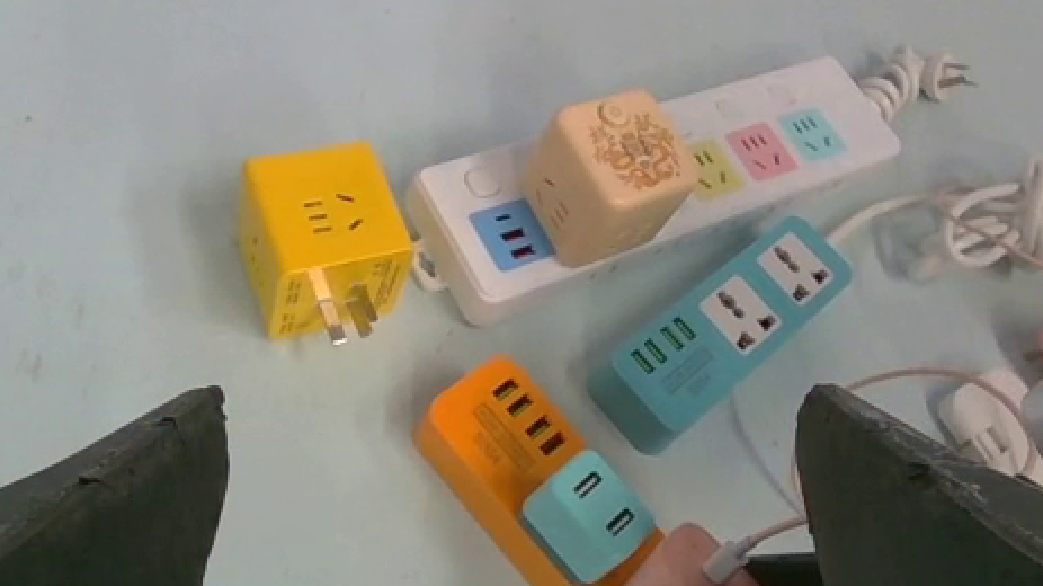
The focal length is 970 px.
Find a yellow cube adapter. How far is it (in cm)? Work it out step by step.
Location: (325, 237)
Edges: (312, 151), (339, 343)
Apparent size = sqrt((339 - 312)^2 + (343 - 151)^2) = 194 px
Real size: about 8.3 cm
Depth = focal length * real size / apparent size = 970 * 8.3 / 194 = 41.5 cm
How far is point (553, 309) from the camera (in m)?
0.48
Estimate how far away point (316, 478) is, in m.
0.41
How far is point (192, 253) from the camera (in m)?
0.44
